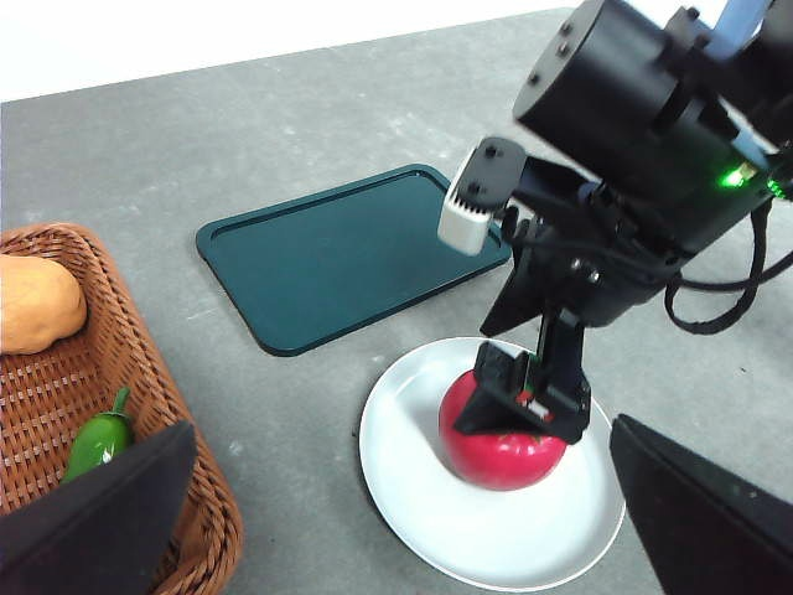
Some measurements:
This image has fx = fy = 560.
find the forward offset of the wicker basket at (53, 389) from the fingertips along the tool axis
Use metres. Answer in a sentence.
The axial distance from the jaws to the wicker basket is 0.227 m.
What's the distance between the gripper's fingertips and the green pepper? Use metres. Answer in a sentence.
The separation between the fingertips and the green pepper measures 0.273 m.
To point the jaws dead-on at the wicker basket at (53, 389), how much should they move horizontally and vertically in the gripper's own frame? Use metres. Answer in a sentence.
In the gripper's own frame, pointing the fingers straight at the wicker basket at (53, 389) calls for a shift of 0.236 m to the left and 0.119 m down.
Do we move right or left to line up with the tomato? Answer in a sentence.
The tomato is positioned to the gripper's right.
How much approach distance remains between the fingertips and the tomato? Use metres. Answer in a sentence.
Depth-wise, along the approach, the tomato lies in front of the fingers by 0.187 m.
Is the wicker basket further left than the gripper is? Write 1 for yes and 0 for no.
1
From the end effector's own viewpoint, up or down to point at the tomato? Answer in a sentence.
In my own camera frame, to point at the tomato I have to go down.
